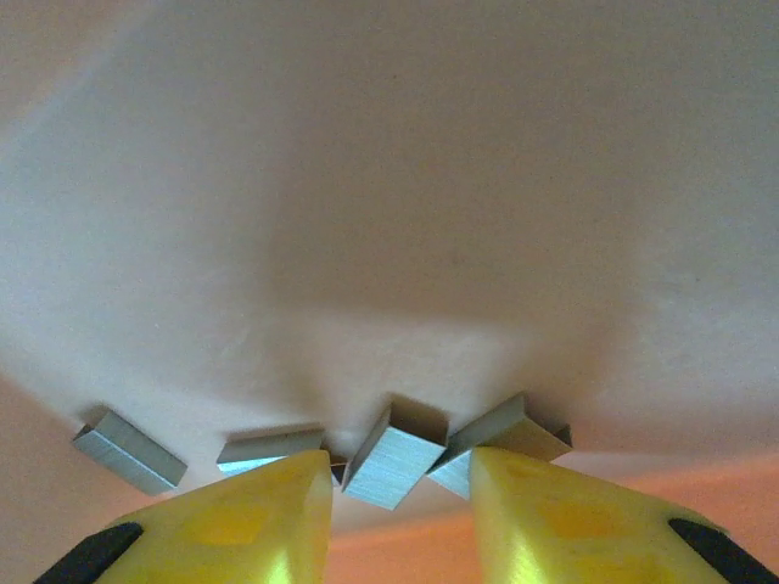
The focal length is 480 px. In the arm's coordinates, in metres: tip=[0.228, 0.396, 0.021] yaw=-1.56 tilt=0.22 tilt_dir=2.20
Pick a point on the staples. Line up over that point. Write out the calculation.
Staples: pixel (392, 458)
Where the gripper would land: (403, 455)
Error right in the image: about -0.003 m
Error up in the image: about -0.002 m
Image right, in the arm's axes = (cos(yaw), sin(yaw)) = (cos(-1.56), sin(-1.56)) = (0.011, -1.000)
Image up, in the arm's axes = (-sin(yaw), cos(yaw)) = (1.000, 0.011)
Move = error right * image right + error up * image up = -0.003 * (0.011, -1.000) + (-0.002) * (1.000, 0.011) = (-0.002, 0.003) m
Goal = tip + move = (0.228, 0.396) + (-0.002, 0.003) = (0.226, 0.399) m
Distance to move = sqrt((-0.002)^2 + 0.003^2) = 0.004 m
Lined up already (within 0.02 m)? 0.004 < 0.02, so yes
